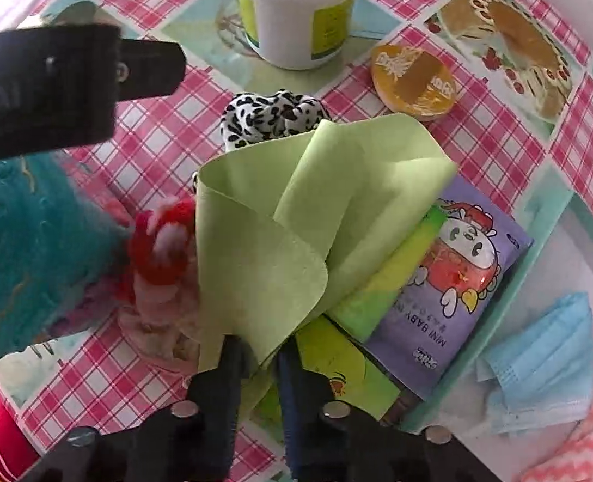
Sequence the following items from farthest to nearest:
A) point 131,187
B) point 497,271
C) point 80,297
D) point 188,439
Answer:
point 131,187 > point 497,271 > point 80,297 > point 188,439

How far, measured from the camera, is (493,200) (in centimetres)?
16.5

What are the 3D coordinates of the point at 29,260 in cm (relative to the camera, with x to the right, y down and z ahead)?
(-8.0, 0.5, 7.7)

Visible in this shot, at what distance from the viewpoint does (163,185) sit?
0.543 feet

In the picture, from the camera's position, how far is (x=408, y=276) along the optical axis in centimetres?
12.6

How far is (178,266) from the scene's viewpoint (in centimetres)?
11.8

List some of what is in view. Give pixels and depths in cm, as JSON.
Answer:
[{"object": "tray", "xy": [517, 287], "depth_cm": 13.1}, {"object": "green cloth", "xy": [304, 222], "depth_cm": 11.3}]

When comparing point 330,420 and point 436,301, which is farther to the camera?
point 436,301

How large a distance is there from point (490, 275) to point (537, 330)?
0.052 metres

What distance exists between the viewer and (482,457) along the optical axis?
14.6cm

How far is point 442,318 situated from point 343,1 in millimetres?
148

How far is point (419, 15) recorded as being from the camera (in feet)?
0.587

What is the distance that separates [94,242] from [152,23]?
0.557 ft

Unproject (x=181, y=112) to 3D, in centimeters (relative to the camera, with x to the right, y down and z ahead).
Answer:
(-6.2, -7.2, 16.9)

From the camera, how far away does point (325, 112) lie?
15.1cm

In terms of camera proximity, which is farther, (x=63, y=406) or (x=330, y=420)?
(x=63, y=406)

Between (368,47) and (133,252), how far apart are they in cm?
17.4

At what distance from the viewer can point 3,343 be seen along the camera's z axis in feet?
0.257
